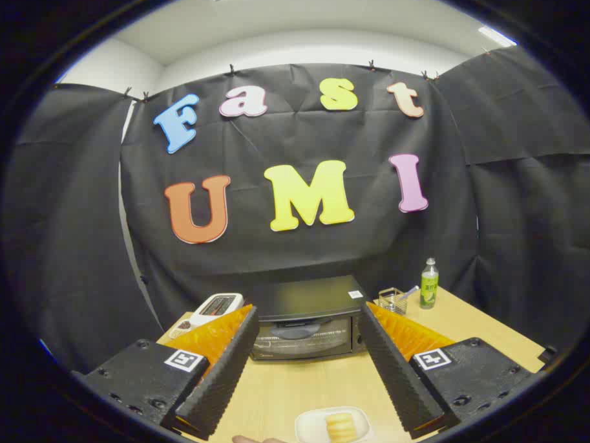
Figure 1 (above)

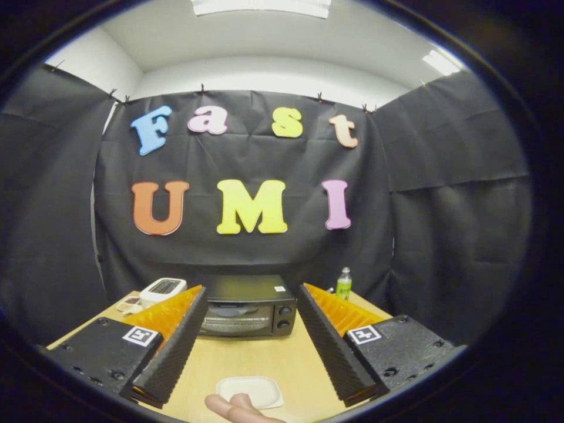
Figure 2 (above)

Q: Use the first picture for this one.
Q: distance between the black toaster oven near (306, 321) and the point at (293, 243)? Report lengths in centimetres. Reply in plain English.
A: The Euclidean distance from the black toaster oven near (306, 321) to the point at (293, 243) measures 46.0 cm.
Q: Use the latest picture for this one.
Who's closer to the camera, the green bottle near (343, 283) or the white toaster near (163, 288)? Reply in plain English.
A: When the green bottle near (343, 283) and the white toaster near (163, 288) are compared by distance to the camera, the closer is the white toaster.
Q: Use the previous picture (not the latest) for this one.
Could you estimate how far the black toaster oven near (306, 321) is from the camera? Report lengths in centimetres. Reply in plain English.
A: Measured from the camera, the black toaster oven near (306, 321) is 39.5 cm away.
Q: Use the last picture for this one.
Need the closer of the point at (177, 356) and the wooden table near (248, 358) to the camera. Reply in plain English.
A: Checking the point at (177, 356) against the wooden table near (248, 358), the one with less depth is the point at (177, 356).
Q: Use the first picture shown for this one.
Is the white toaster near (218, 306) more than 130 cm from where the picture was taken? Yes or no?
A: No.
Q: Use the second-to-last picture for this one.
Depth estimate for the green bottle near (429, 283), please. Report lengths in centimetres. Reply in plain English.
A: Seen from the camera, the green bottle near (429, 283) lies at a depth of 55.0 cm.
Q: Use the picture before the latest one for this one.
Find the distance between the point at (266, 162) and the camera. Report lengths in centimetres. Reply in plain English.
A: The estimated depth of the point at (266, 162) from the camera is 88.3 cm.
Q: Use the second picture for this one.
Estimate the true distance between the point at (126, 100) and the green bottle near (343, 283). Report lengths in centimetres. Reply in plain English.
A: The distance from the point at (126, 100) to the green bottle near (343, 283) is 185.8 cm.
